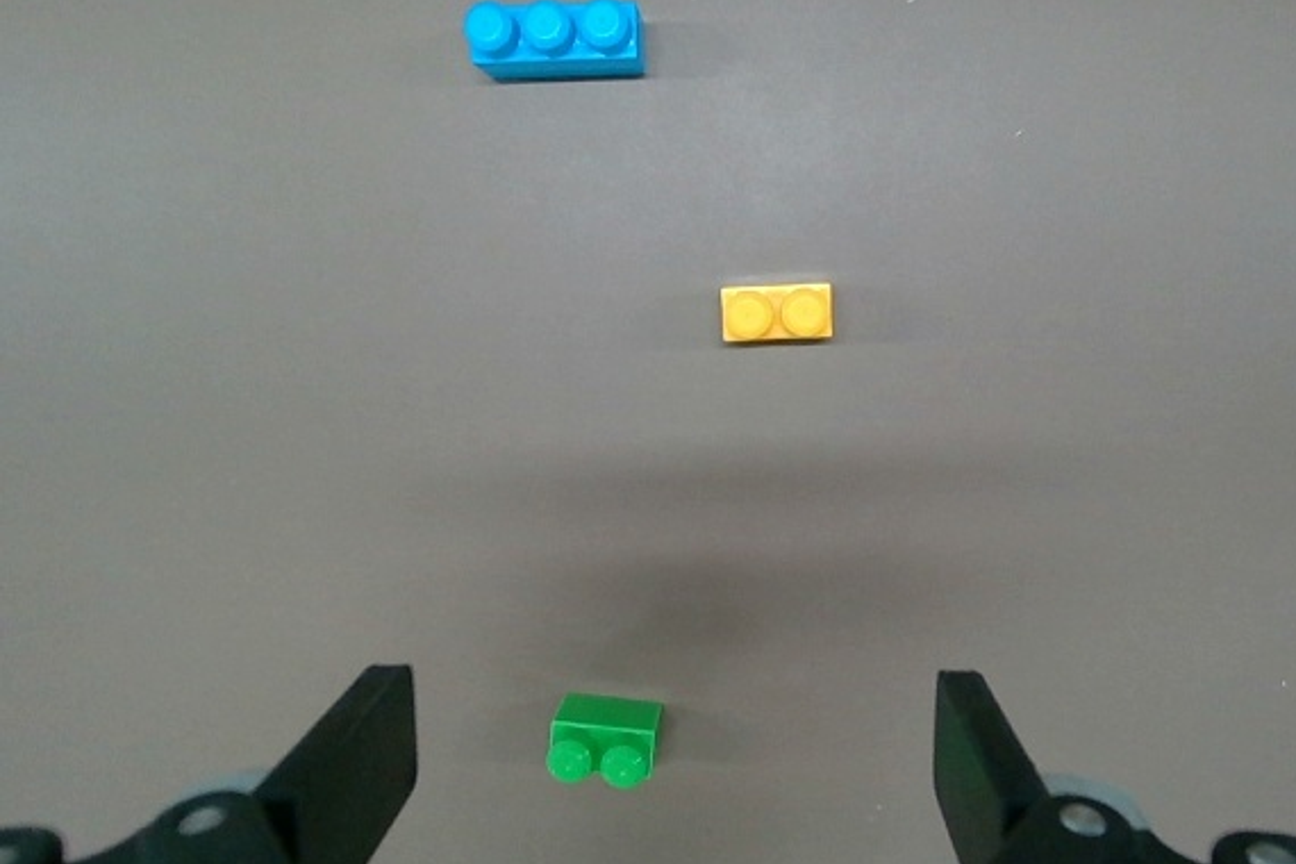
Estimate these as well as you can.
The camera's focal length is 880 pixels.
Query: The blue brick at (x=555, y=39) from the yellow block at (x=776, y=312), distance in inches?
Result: 7.6in
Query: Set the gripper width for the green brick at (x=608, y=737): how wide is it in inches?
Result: 2.6in
